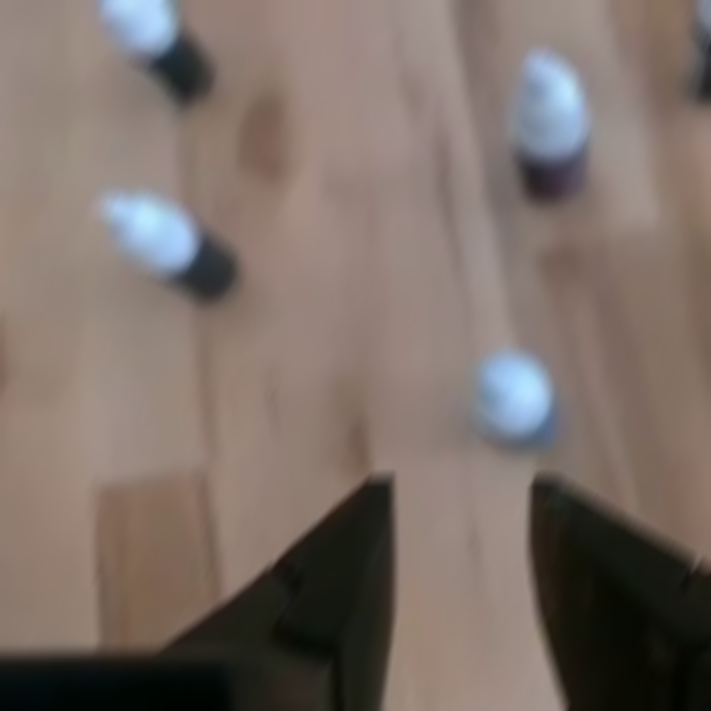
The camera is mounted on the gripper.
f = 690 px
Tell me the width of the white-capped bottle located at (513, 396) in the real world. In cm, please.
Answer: 2 cm.
